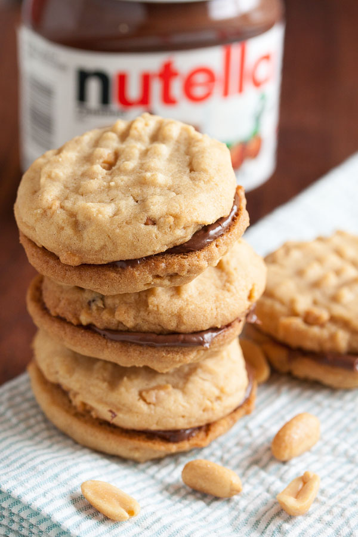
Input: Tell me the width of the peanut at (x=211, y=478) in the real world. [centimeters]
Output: 0.8 cm
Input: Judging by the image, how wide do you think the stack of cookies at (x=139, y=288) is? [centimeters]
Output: 5.9 cm
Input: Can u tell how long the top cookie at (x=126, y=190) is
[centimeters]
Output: 5.4 cm
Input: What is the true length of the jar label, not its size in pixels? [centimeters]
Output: 9.4 cm
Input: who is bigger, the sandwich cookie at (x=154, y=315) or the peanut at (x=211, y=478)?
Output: the sandwich cookie
